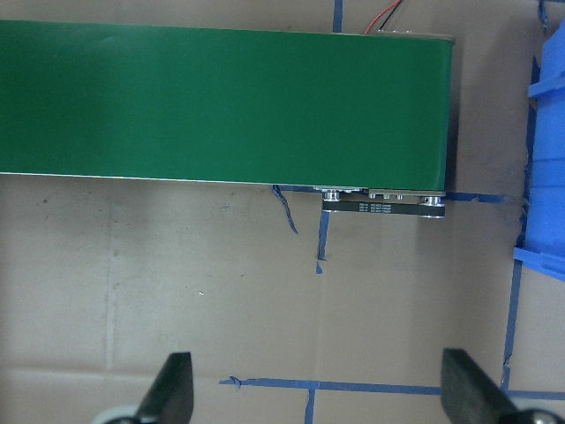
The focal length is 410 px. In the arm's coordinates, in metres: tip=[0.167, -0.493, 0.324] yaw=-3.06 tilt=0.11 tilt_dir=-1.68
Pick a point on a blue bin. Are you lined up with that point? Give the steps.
Blue bin: at (542, 252)
Where the gripper would land: (290, 259)
Gap right in the picture ~ 0.276 m
Gap up in the picture ~ 0.008 m
Picture right, in the arm's axes = (cos(yaw), sin(yaw)) = (cos(-3.06), sin(-3.06)) = (-0.997, -0.082)
Picture up, in the arm's axes = (-sin(yaw), cos(yaw)) = (0.082, -0.997)
Move = gap right * picture right + gap up * picture up = 0.276 * (-0.997, -0.082) + 0.008 * (0.082, -0.997) = (-0.275, -0.031) m
Target = tip + move = (0.167, -0.493) + (-0.275, -0.031) = (-0.108, -0.524) m
Distance to move = sqrt((-0.275)**2 + (-0.031)**2) = 0.277 m
Lined up (within 0.02 m)? 0.277 >= 0.02, so no
